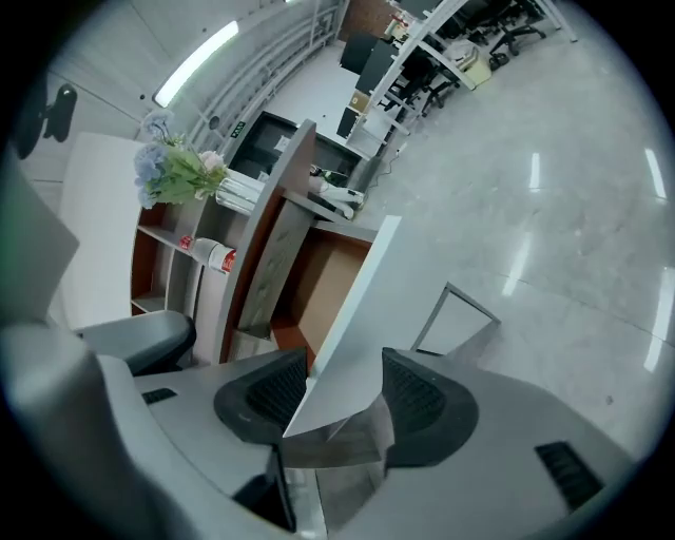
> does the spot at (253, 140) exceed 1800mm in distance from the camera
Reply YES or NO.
YES
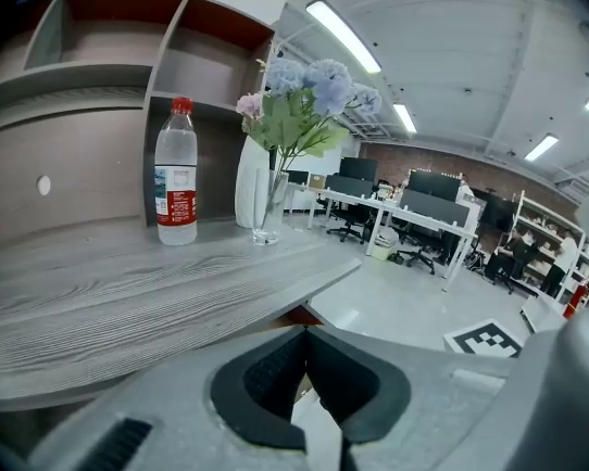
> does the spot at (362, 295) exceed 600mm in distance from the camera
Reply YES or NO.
YES
